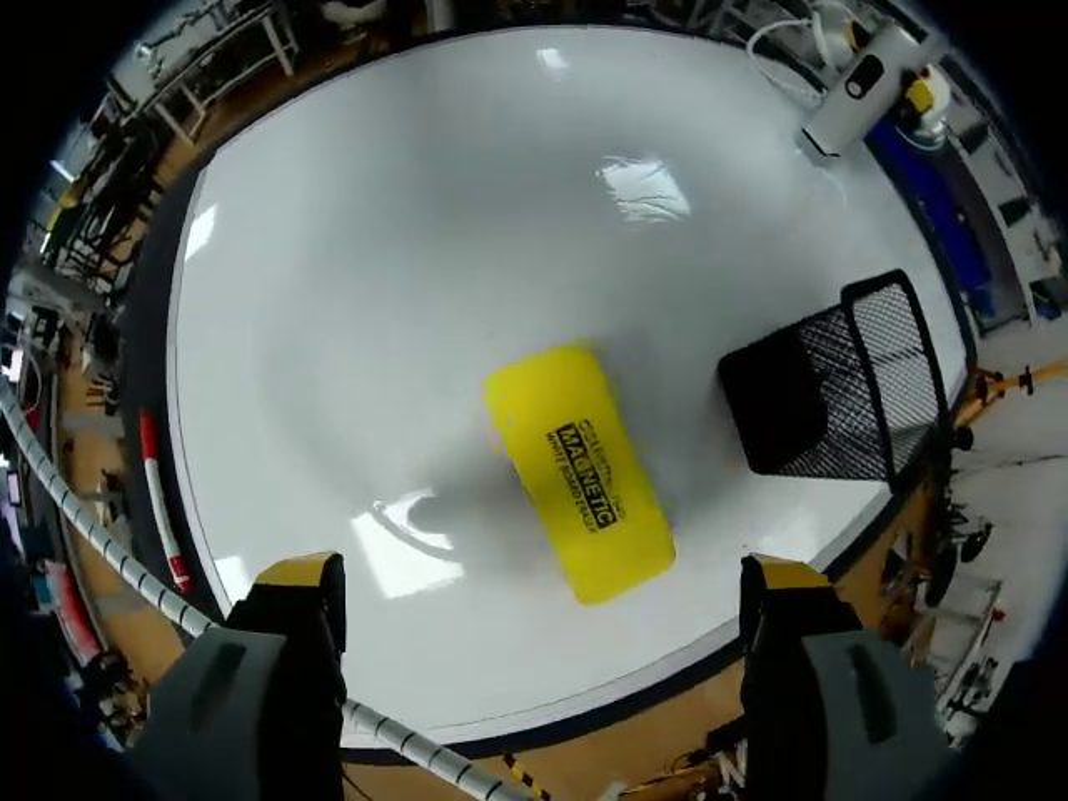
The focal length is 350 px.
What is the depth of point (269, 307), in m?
0.165
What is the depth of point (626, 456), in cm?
14.2
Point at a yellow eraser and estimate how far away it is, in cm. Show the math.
Position in the image: (558, 424)
Edge pixels: (529, 496), (632, 448)
Size in the image = √((632 − 529)² + (496 − 448)²) = 114 px
Physical size ≈ 4.6 cm
Distance from the camera = focal length × physical size ÷ size in the image = 350 × 4.6 ÷ 114 = 14.1 cm
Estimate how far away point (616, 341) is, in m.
0.174
